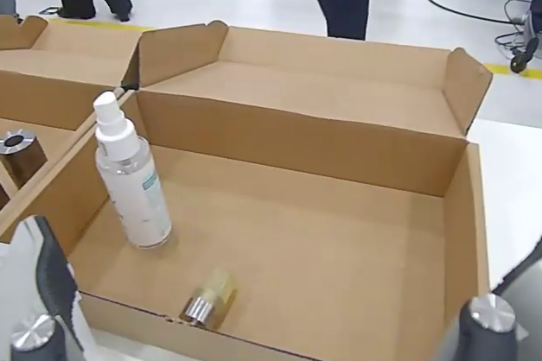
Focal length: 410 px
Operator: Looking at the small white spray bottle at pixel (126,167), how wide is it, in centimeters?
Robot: 3.9 centimeters
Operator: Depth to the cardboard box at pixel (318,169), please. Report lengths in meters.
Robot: 0.409 meters
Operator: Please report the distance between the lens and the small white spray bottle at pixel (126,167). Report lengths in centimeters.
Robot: 29.1 centimeters
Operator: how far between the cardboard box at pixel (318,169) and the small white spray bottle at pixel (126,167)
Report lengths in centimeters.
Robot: 18.8 centimeters
